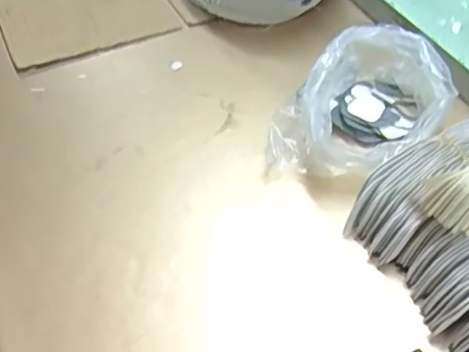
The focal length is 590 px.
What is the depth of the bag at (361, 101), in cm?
58.7
